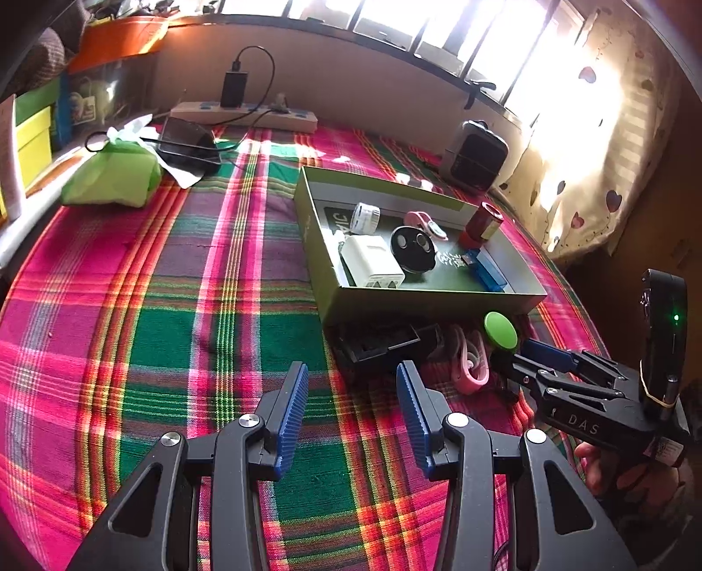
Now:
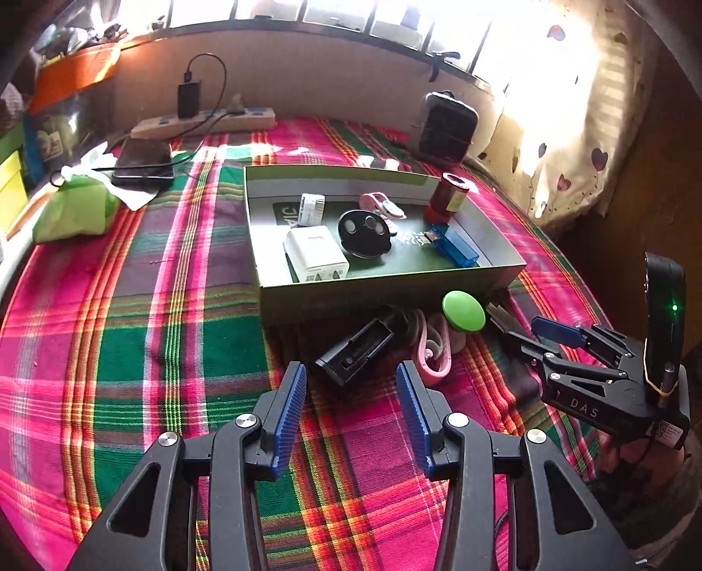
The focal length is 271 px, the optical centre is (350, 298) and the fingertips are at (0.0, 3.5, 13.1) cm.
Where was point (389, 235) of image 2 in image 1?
[434, 254]
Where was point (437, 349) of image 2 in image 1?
[475, 361]
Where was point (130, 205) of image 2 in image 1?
[180, 182]
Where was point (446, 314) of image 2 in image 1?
[487, 331]
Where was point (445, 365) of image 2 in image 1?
[483, 375]
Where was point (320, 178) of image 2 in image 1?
[369, 190]
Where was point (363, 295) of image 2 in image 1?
[413, 306]
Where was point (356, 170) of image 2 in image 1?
[402, 187]
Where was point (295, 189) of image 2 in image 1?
[346, 197]
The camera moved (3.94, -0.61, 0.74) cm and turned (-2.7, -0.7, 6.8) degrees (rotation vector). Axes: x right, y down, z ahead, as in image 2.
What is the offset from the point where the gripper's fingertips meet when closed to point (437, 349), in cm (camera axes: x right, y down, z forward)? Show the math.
In image 1: (475, 361)
Lens distortion: too large to triangulate
Depth by eye ≈ 16.0 cm
Right of the camera ≈ 5.4 cm
Down from the camera ≈ 3.2 cm
Offset = (right, down, depth) - fingertips = (5.4, 3.2, 16.0) - (0.0, 3.5, 13.1) = (5.4, -0.3, 2.9) cm
Between the fingers? no
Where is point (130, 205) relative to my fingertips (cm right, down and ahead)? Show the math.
In image 1: (180, 182)
Lens distortion: too large to triangulate
Depth by eye ≈ 15.9 cm
Right of the camera ≈ -18.2 cm
Down from the camera ≈ -7.7 cm
Offset = (right, down, depth) - fingertips = (-18.2, -7.7, 15.9) - (0.0, 3.5, 13.1) = (-18.2, -11.2, 2.8) cm
Between the fingers? no
